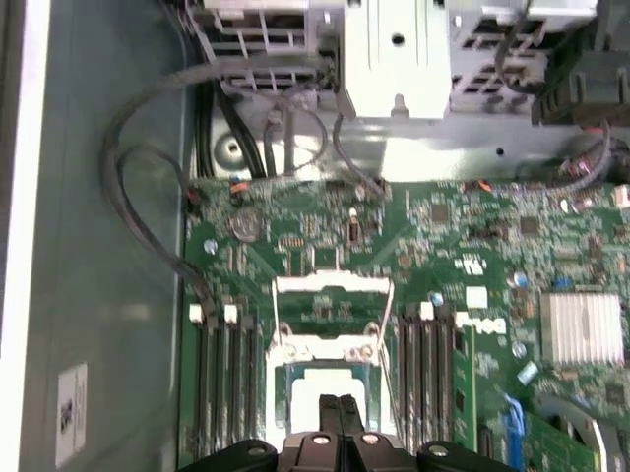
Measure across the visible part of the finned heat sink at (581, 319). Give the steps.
Physical size ≈ 4.2 cm
Edges: (581, 293), (583, 362)
Apparent size = √((583 - 581)² + (362 - 293)²) = 69 px
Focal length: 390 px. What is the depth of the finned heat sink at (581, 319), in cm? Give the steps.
Distance = focal length × physical size / apparent size = 390 × 4.2 / 69 = 23.7 cm
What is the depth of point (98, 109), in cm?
14.9
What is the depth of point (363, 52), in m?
0.174
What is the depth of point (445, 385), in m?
0.235
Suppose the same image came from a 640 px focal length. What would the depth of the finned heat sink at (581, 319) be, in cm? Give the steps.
Distance = focal length × physical size / apparent size = 640 × 4.2 / 69 = 39.0 cm
